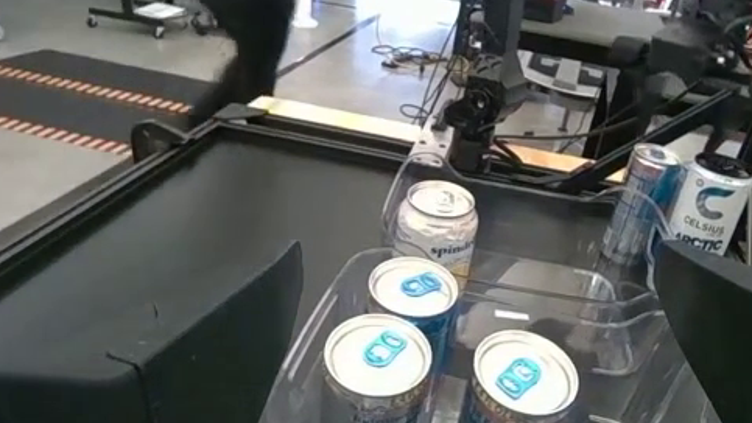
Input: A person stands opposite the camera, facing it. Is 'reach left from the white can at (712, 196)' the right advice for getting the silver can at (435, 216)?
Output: No
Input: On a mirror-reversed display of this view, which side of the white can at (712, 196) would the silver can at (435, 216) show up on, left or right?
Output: Right
